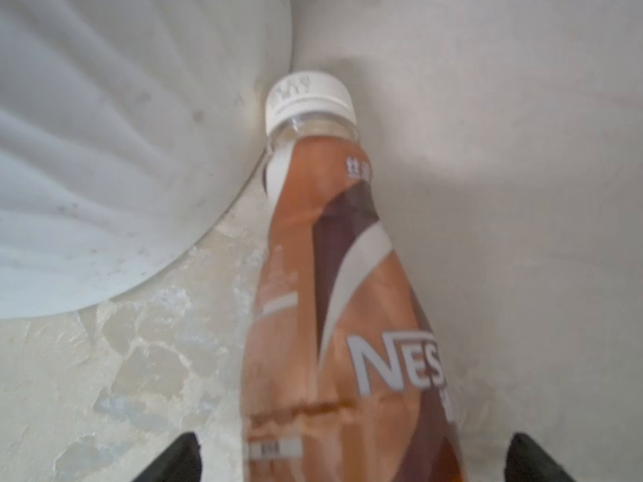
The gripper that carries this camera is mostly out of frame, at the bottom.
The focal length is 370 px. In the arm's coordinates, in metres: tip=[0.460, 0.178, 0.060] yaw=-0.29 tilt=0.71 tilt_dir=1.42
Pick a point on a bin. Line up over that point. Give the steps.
Bin: at (8, 161)
Spot straight below the gripper: (350, 466)
Gap right in the image ≈ -0.056 m
Gap up in the image ≈ 0.058 m
Image right, in the arm's axes = (cos(yaw), sin(yaw)) = (cos(-0.29), sin(-0.29)) = (0.958, -0.286)
Image up, in the arm's axes = (-sin(yaw), cos(yaw)) = (0.286, 0.958)
Move = gap right × image right + gap up × image up = -0.056 × (0.958, -0.286) + 0.058 × (0.286, 0.958) = (-0.037, 0.072) m
Goal = tip + move = (0.460, 0.178) + (-0.037, 0.072) = (0.423, 0.250) m
Distance to move = √((-0.037)² + 0.072²) = 0.081 m
Lined up already (within 0.02 m)? 0.081 ≥ 0.02, so no
